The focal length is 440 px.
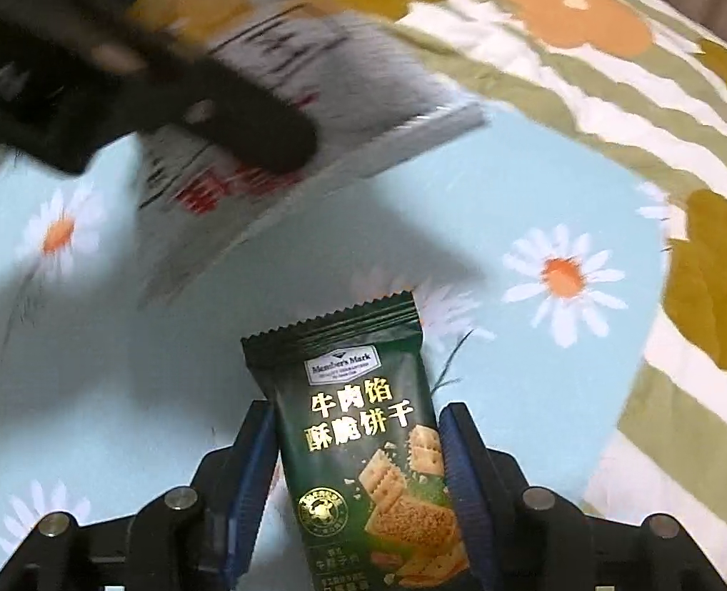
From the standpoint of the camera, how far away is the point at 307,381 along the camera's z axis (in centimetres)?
11.5

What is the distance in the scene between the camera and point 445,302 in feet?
0.54

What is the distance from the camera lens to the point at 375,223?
18.3 cm

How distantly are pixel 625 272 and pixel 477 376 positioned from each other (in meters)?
0.09

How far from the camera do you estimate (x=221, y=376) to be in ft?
0.51

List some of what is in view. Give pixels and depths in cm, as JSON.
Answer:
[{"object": "cloth", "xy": [83, 387], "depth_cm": 15.3}, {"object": "dark green cracker packet", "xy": [375, 480], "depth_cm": 10.2}]

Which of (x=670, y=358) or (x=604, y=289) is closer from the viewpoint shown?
(x=604, y=289)

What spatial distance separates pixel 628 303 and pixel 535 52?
515mm

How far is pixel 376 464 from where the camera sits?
10.4 centimetres

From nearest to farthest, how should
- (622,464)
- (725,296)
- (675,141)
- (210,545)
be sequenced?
(210,545), (622,464), (725,296), (675,141)

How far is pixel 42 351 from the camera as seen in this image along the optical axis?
15.9 cm

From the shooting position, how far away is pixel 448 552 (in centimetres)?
9.5

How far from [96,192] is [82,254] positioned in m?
0.04

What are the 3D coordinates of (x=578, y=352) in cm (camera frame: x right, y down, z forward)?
(8.3, 2.2, 15.4)

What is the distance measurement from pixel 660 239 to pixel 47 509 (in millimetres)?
302

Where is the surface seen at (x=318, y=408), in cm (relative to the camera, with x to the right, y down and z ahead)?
(-1.2, 2.9, 11.1)

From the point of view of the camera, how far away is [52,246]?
0.18 meters

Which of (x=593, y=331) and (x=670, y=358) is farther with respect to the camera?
(x=670, y=358)
